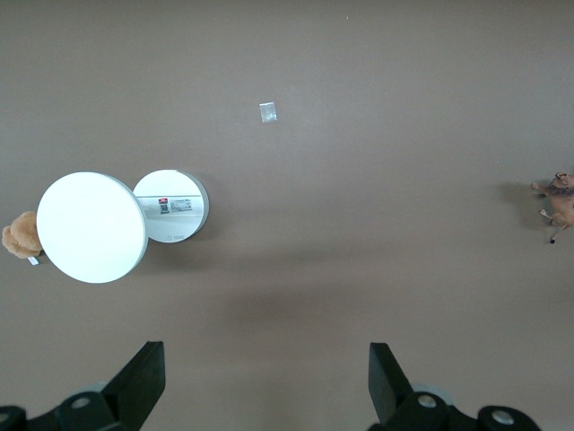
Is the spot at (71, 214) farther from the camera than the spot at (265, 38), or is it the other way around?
The spot at (265, 38).
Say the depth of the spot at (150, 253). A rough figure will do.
About 24in.
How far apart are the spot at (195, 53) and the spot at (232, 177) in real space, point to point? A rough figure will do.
About 8in.
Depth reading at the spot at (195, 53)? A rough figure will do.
About 22in.
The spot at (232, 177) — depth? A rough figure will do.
About 23in.
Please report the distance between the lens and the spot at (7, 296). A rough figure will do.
About 24in.
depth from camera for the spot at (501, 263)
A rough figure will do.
About 24in.
